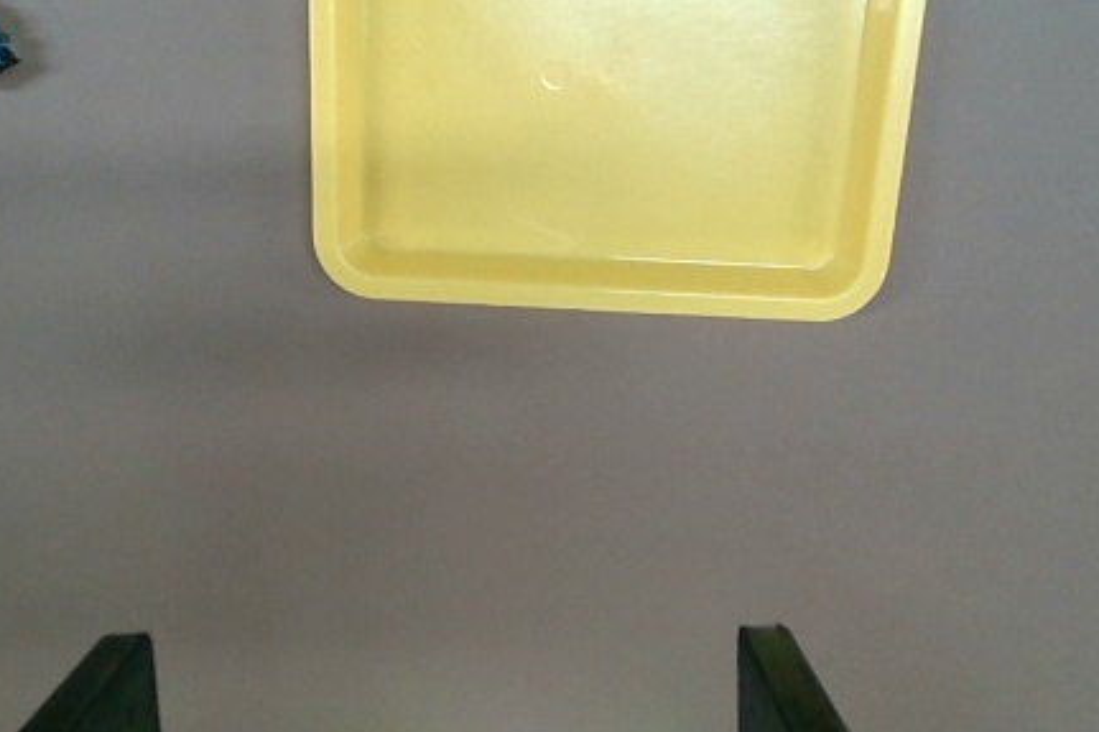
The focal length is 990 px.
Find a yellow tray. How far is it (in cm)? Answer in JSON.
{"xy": [620, 274], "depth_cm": 58.5}
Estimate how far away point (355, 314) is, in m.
0.612
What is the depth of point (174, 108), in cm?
58.7
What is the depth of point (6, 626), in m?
0.690
